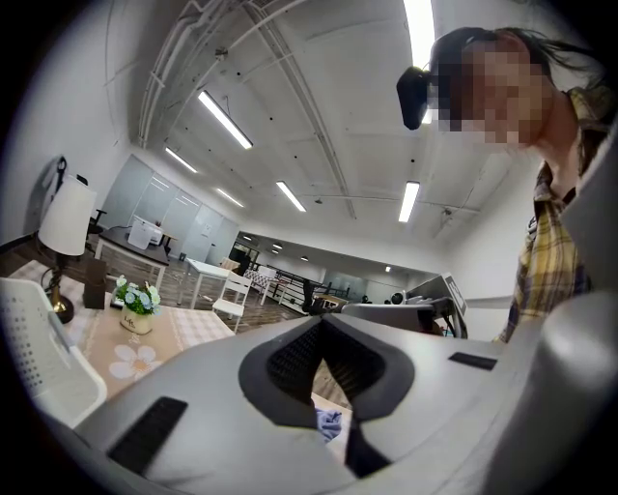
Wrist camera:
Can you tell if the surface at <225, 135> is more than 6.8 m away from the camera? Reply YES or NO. NO
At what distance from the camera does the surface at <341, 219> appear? 4.8 m
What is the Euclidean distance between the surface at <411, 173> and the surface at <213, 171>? 6.2 m
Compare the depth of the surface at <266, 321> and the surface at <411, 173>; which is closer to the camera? the surface at <411, 173>
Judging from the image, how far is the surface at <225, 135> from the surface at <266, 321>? 4.6 m
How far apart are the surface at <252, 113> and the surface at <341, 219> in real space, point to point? 3.8 m
